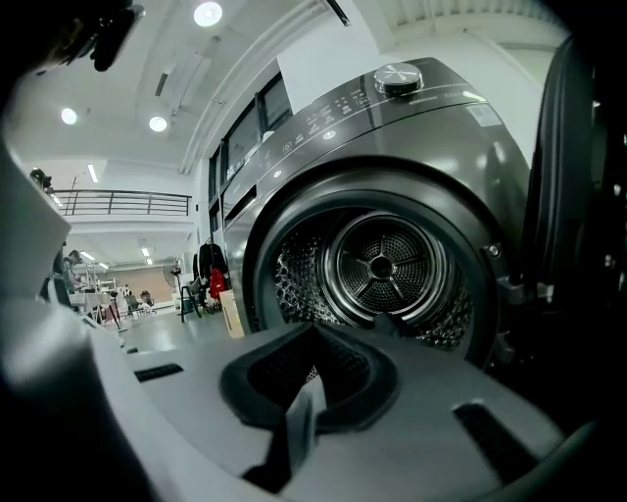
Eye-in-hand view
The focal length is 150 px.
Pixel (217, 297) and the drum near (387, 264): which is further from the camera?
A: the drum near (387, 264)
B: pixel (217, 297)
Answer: B
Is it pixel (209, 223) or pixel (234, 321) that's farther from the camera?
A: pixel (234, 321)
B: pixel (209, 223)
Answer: B
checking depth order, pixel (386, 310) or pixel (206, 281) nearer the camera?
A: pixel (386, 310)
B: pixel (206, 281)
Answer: A
